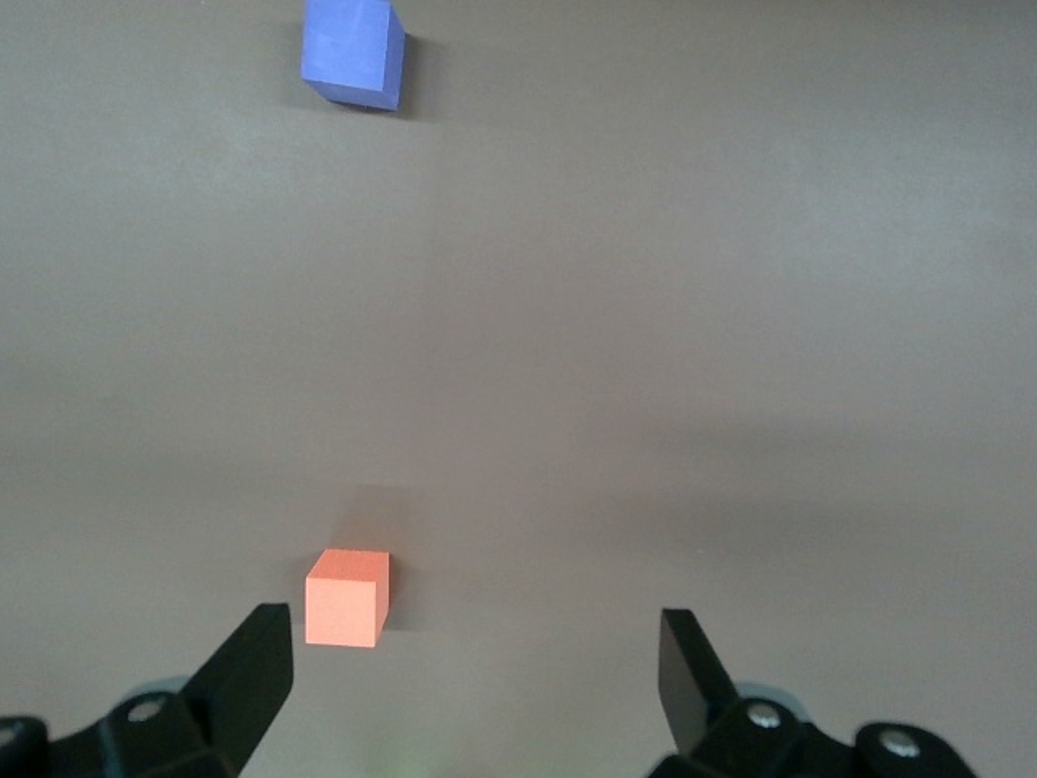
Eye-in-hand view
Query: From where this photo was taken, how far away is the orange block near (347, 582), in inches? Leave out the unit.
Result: 21.1
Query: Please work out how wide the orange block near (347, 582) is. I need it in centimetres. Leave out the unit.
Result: 7.0
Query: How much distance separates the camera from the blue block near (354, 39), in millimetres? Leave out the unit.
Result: 446
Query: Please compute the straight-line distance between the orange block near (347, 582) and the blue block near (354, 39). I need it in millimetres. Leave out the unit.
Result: 427
